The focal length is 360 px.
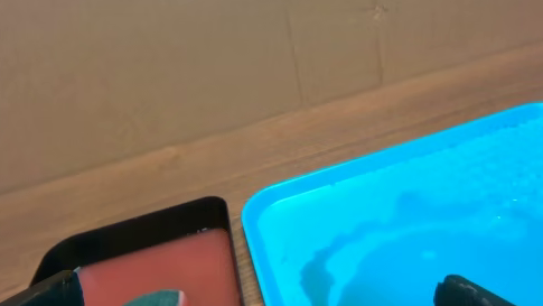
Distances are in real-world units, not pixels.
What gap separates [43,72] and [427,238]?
56.5 cm

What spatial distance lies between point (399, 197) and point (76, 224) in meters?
0.394

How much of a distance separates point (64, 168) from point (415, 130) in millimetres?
559

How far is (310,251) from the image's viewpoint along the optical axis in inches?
13.10

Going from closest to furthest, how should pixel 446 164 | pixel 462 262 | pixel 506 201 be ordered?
pixel 462 262 → pixel 506 201 → pixel 446 164

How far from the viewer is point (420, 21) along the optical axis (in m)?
0.622

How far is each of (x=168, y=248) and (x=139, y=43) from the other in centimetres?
33.4

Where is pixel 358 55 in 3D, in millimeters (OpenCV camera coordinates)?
(147, -165, 624)

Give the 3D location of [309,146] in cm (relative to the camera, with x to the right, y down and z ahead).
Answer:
(5.3, -0.9, 51.2)

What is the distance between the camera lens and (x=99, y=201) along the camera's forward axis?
0.502 meters

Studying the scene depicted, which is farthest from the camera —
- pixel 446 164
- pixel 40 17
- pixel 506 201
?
pixel 40 17

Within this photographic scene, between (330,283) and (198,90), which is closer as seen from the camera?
(330,283)

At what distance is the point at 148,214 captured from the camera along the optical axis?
367mm

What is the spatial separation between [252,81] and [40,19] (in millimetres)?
322

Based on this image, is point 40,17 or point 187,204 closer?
point 187,204

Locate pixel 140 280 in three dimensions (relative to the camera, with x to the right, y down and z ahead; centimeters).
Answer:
(-12.5, 12.2, 33.9)

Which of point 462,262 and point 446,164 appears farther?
point 446,164

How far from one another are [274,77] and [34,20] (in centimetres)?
36.5

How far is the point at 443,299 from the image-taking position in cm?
9.3

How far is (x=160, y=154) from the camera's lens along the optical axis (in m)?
0.595

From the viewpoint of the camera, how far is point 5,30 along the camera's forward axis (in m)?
0.509

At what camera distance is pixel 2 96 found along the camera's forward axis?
543 millimetres

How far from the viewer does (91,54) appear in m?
0.543
